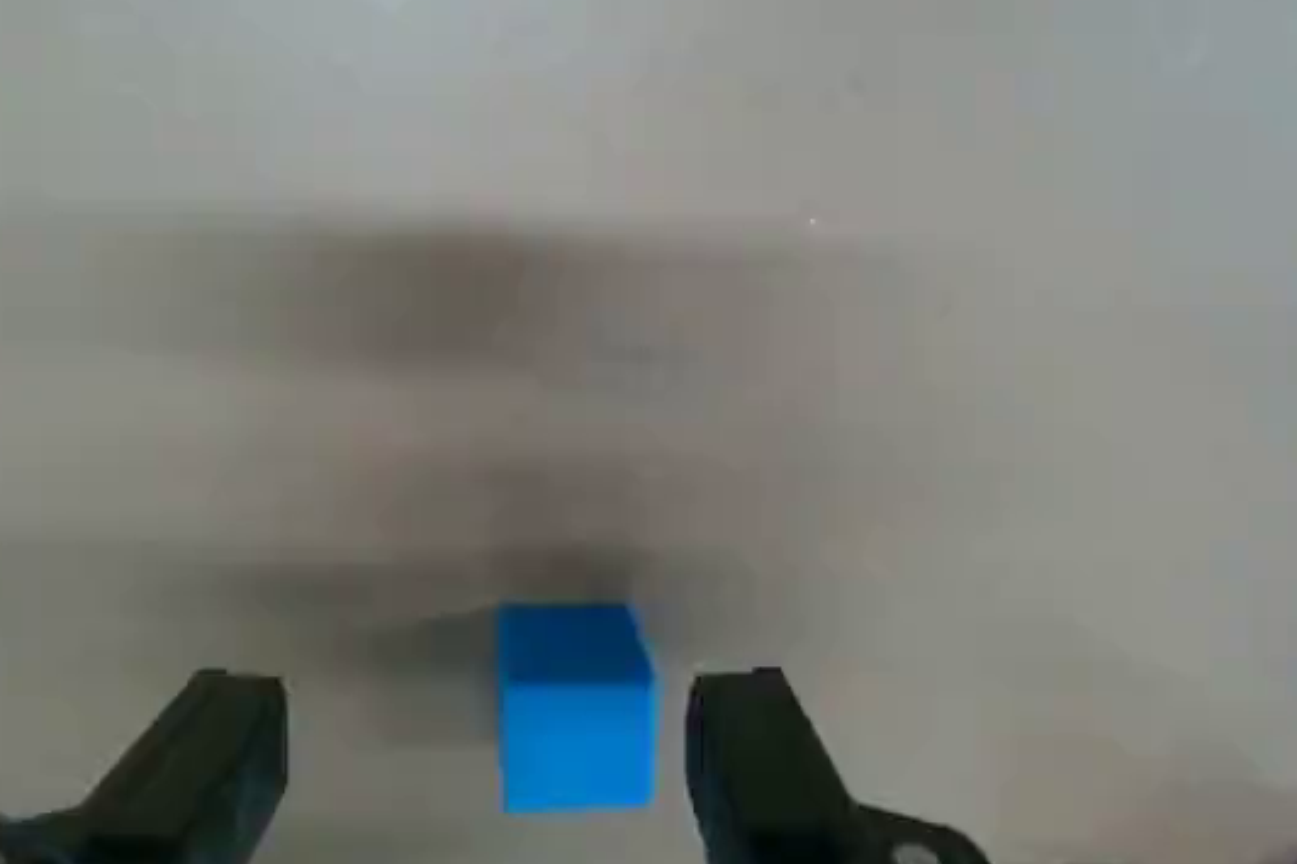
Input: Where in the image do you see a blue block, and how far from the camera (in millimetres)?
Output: column 577, row 709, 208 millimetres
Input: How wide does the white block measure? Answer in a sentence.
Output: I can't see the white block here.
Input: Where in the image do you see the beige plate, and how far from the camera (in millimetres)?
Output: I can't spot any beige plate.
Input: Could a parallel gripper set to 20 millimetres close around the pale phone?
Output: I can't see the pale phone here.
